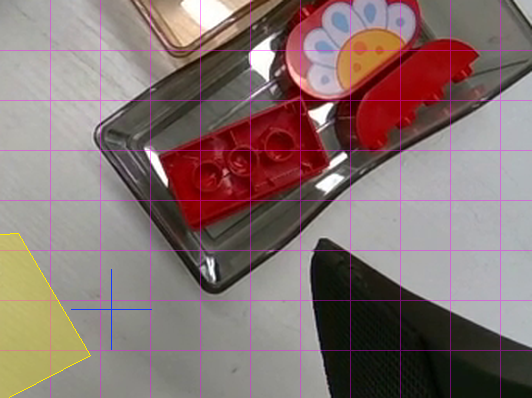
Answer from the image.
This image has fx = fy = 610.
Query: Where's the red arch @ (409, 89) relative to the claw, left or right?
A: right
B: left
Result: A
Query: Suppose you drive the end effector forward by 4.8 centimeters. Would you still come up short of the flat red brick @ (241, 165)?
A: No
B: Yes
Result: B
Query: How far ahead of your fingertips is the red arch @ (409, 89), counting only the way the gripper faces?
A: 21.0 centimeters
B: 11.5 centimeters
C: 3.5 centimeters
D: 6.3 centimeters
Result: B
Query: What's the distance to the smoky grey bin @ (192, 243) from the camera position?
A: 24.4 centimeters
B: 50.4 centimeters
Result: A
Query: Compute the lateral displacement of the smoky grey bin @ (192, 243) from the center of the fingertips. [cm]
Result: 1.2 centimeters right
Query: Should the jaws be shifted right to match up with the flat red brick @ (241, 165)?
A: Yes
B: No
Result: A
